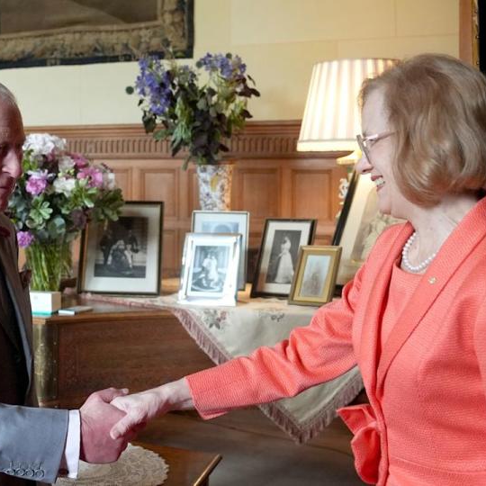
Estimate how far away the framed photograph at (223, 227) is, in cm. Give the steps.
Endpoints: (239, 210), (239, 290)
Physical span: about 37.4 cm
Span in the image = 290 - 210 = 80 px
Focal length: about 830 px
Depth = focal length * physical span / span in the image = 830 * 37.4 / 80 = 388.0 cm
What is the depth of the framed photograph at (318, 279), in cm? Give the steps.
Endpoints: (320, 245), (308, 305)
Physical span: about 26.2 cm
Span in the image = sqrt((320 - 308)^2 + (305 - 245)^2) = 61 px
Depth = focal length * physical span / span in the image = 830 * 26.2 / 61 = 356.5 cm
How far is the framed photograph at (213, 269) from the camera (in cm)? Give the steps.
Endpoints: (209, 233), (209, 305)
Physical span: about 31.0 cm
Span in the image = 305 - 233 = 72 px
Depth = focal length * physical span / span in the image = 830 * 31.0 / 72 = 357.4 cm
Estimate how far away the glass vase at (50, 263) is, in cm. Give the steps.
Endpoints: (47, 242), (47, 291)
Physical span: about 20.7 cm
Span in the image = 291 - 242 = 49 px
Depth = focal length * physical span / span in the image = 830 * 20.7 / 49 = 350.6 cm
